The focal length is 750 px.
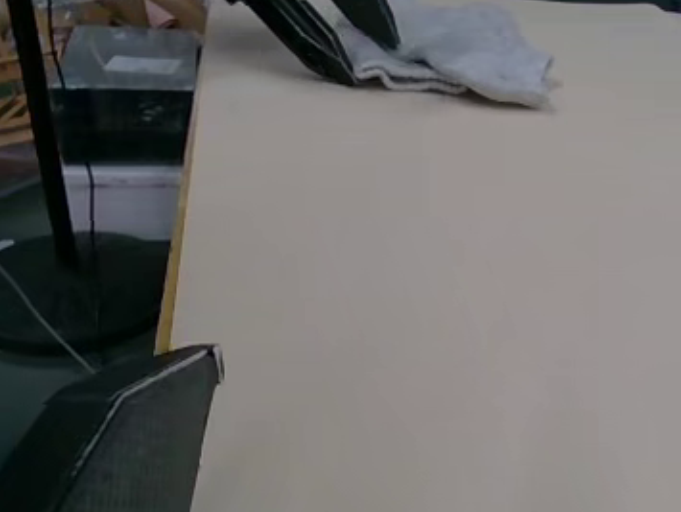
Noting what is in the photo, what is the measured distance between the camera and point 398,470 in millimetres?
180

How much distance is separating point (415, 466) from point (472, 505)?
0.70 inches

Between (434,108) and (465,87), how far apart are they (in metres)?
0.03

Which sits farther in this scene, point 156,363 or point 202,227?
point 202,227

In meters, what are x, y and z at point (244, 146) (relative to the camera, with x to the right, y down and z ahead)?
(-0.041, -0.048, 0.345)

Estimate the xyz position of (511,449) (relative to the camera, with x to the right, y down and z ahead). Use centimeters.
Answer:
(4.3, 4.9, 18.4)

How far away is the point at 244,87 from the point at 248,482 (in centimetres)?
27.2

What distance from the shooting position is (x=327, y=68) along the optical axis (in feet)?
1.33

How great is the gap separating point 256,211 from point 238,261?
0.120ft

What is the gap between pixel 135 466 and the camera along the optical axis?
77 millimetres

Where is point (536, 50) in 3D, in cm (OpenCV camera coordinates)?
(12.3, -12.9, 47.2)

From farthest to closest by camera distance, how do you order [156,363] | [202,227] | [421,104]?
[421,104]
[202,227]
[156,363]

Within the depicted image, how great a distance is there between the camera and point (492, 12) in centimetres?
55.4

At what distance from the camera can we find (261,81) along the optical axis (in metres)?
0.42

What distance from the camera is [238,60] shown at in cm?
44.4

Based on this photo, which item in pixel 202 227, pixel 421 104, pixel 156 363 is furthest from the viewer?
pixel 421 104

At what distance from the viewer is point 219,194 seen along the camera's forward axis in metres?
0.30

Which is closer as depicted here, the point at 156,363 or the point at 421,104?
the point at 156,363

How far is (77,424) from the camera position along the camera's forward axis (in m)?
0.07

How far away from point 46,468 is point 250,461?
0.12 metres

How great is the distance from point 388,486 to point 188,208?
6.05 inches

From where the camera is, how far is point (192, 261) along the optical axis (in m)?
0.26
